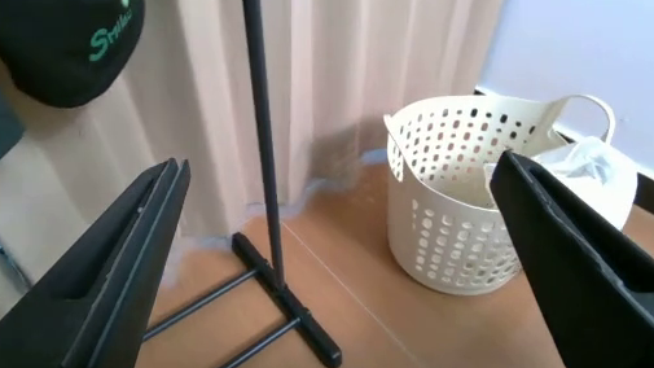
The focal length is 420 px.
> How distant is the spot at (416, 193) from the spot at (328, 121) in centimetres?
39.4 cm.
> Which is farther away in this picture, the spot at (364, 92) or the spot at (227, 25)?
The spot at (364, 92).
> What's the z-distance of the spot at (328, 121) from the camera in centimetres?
111.5 cm.
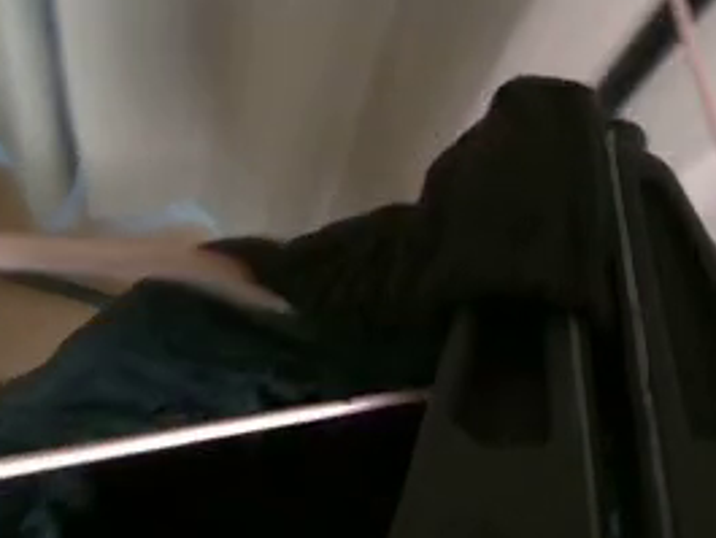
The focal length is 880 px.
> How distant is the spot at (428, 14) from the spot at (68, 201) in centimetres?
63.1 cm.
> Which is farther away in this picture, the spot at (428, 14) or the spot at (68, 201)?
The spot at (68, 201).
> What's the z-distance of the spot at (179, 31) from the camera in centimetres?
92.8 cm.
